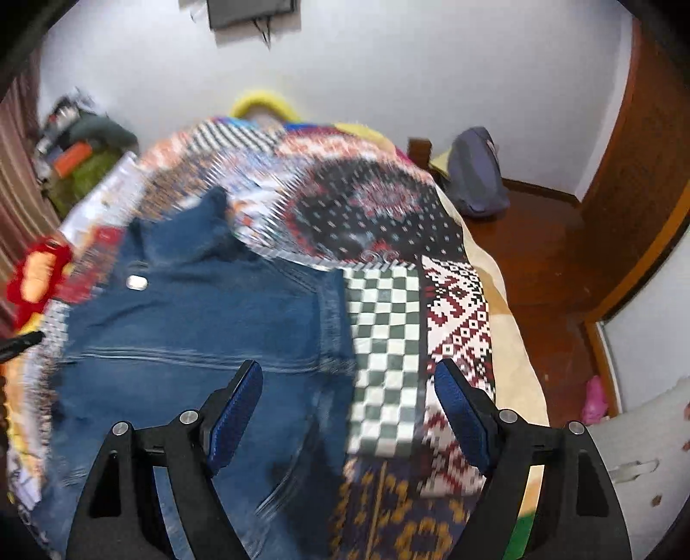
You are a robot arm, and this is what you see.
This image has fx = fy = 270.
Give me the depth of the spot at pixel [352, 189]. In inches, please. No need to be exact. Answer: About 15 inches.
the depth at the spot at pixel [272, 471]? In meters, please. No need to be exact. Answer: Somewhere near 0.16 meters.
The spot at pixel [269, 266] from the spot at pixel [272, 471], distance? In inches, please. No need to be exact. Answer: Estimated: 8 inches.
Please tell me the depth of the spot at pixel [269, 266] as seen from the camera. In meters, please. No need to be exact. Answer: It's 0.26 meters away.
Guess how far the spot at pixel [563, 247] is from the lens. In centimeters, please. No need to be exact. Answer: Close to 110 centimeters.
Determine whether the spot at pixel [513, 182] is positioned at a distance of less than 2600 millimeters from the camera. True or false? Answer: true
